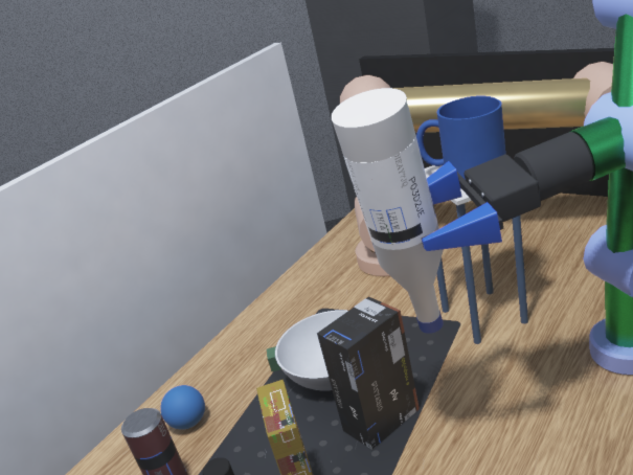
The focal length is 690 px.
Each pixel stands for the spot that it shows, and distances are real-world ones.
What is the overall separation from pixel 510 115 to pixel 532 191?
443mm

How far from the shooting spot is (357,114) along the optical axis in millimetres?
677

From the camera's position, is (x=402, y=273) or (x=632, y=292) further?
(x=632, y=292)

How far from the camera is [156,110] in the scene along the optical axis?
1418 mm

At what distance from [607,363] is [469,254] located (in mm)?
250

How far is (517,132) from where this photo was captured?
1.448m

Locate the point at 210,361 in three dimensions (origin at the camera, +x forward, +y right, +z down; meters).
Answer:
(1.212, -0.184, 0.216)

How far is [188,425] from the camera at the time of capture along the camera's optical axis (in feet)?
3.431

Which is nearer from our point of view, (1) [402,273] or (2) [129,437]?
(1) [402,273]

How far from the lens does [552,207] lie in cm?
141.6

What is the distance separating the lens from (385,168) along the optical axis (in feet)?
2.228

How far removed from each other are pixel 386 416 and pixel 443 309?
0.292m

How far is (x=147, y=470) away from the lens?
0.912 m

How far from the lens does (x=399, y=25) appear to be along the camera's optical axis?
82.35 inches

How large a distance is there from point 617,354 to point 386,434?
0.345 metres

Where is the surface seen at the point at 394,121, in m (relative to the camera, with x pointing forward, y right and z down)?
(0.658, 0.075, -0.110)

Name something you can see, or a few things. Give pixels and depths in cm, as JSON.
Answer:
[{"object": "bottle", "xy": [392, 193], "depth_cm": 69.5}, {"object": "box", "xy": [369, 370], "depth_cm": 90.1}]
